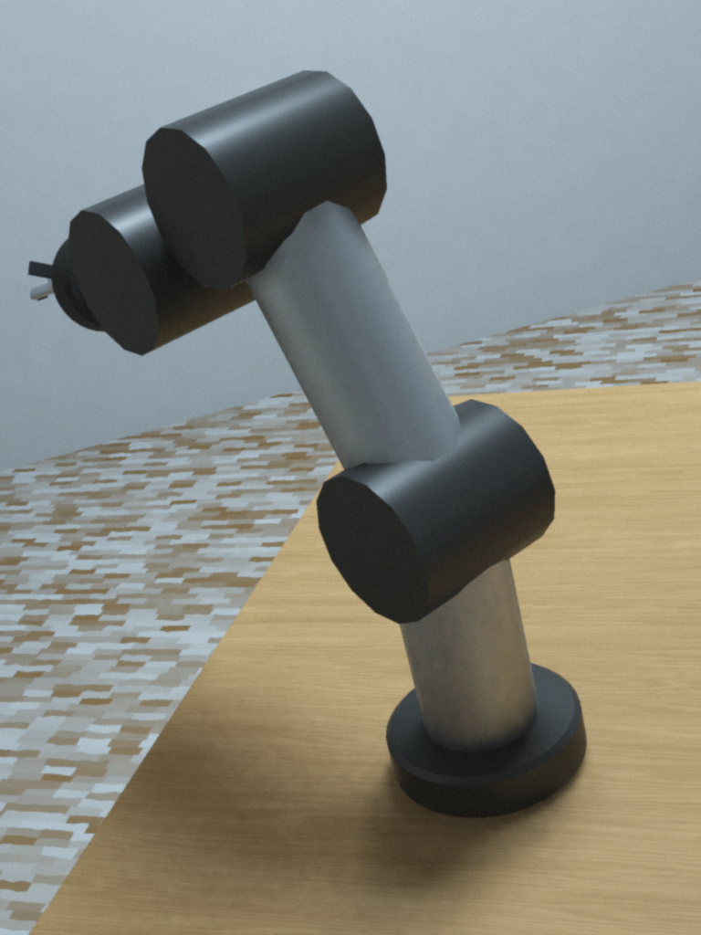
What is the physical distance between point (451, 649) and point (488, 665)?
0.028 meters

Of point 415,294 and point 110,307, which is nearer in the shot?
point 110,307

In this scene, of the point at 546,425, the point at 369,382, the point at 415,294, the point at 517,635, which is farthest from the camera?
the point at 415,294

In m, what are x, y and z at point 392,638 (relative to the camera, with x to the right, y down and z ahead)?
(0.033, 0.137, 1.157)

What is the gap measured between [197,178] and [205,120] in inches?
1.32

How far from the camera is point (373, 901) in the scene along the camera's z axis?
90.2cm

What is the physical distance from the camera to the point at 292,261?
86.1 centimetres

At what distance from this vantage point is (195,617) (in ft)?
9.976

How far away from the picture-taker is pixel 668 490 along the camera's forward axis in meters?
1.267

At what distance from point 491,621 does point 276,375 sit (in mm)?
3093

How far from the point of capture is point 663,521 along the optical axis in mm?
1223

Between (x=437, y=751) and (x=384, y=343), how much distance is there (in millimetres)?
283

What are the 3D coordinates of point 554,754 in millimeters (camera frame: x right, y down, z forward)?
(133, 187, 939)

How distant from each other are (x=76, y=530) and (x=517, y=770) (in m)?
2.711

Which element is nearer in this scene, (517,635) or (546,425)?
(517,635)

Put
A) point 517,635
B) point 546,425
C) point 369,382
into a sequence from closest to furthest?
point 369,382 < point 517,635 < point 546,425

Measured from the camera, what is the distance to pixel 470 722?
94.3 cm

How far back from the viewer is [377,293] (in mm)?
875

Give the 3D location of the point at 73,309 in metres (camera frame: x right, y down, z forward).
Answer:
(-0.208, -0.118, 1.084)

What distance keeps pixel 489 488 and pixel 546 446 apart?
0.529 metres

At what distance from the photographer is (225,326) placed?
3889 mm

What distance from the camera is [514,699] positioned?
945mm
